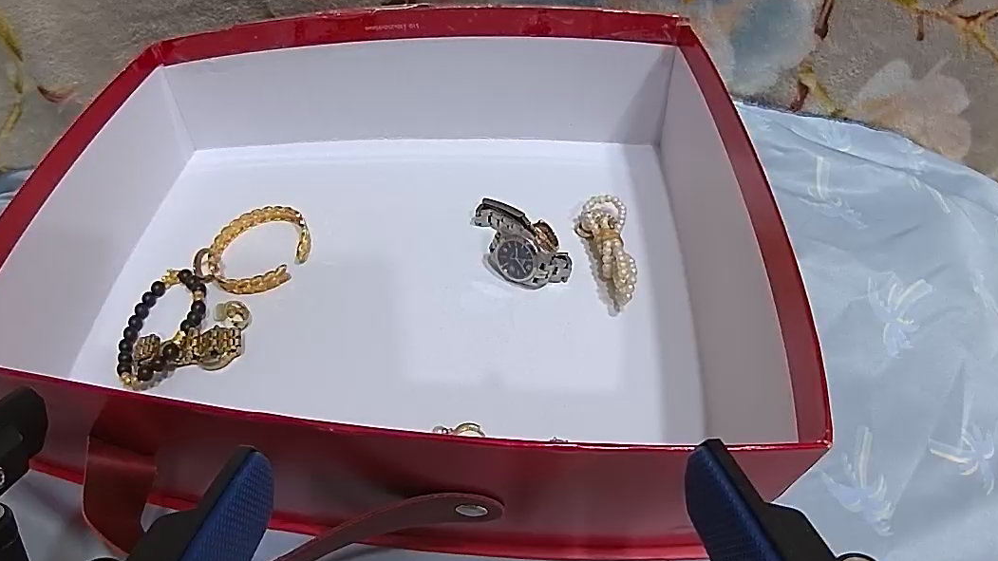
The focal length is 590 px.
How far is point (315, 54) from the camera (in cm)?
31.2
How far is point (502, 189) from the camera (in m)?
0.33
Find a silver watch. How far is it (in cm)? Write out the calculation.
Pixel: (522, 253)
Opposite edges: (505, 279), (532, 222)
Apparent size = sqrt((532 - 505)^2 + (279 - 222)^2) = 63 px
True size ≈ 3.2 cm
Distance = focal length * true size / apparent size = 590 * 3.2 / 63 = 30.0 cm
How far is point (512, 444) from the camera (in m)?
0.14
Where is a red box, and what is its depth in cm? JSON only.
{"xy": [385, 121], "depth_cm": 34.8}
